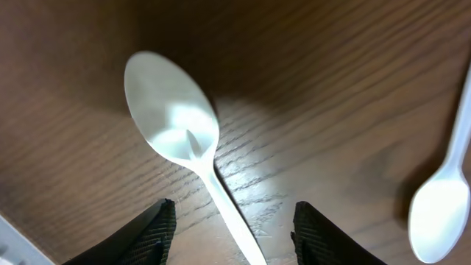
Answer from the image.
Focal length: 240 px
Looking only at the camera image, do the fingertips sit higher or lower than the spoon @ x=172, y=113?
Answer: Lower.
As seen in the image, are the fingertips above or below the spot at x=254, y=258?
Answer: Above.
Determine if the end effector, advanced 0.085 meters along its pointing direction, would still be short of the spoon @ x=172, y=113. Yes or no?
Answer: No.
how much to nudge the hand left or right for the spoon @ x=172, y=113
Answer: Left: 0.030 meters.
